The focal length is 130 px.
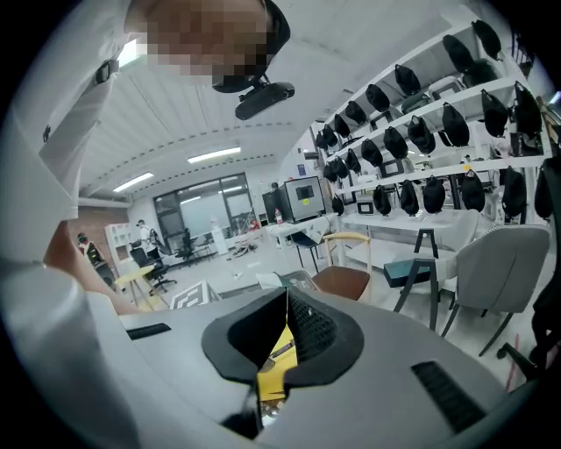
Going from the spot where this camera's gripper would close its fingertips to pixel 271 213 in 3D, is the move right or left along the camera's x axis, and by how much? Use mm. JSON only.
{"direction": "left", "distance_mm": 209}

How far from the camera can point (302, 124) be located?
2.541m

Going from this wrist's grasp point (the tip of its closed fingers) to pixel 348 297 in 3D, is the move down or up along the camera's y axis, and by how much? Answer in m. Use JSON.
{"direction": "down", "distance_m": 0.375}

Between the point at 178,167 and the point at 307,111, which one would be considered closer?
the point at 307,111

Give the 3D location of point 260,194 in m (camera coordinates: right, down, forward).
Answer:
(-0.823, -0.947, 4.237)

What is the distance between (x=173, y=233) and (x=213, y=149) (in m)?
3.090

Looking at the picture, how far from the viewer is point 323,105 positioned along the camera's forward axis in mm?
1914

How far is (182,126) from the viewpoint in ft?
5.510

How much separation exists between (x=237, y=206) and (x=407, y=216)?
445.4 cm

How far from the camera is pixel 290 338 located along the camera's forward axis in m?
0.288

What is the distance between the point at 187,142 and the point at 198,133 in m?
0.302

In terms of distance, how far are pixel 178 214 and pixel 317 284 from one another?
4.872 m

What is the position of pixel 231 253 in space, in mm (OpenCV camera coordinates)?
(-1601, 891, 3701)

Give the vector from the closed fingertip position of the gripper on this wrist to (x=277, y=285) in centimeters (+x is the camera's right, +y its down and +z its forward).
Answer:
(-2.1, 15.8, 31.3)

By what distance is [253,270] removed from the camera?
2263mm

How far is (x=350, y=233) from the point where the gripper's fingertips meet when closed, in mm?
949

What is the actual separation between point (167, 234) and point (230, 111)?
13.980 ft

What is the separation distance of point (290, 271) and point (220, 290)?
4.014ft

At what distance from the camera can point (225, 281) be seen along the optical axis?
6.741 ft

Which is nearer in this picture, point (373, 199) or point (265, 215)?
point (373, 199)

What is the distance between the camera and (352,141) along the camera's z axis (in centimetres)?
117.7

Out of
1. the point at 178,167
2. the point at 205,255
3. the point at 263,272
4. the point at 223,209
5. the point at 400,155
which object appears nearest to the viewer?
the point at 400,155

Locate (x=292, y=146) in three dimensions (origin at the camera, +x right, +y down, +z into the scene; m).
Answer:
(0.187, -2.217, 3.481)

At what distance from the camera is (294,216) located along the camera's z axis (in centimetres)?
141.9

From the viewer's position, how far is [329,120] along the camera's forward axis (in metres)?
1.233

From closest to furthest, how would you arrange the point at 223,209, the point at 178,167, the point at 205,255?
the point at 178,167
the point at 205,255
the point at 223,209

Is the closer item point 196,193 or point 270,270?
point 270,270
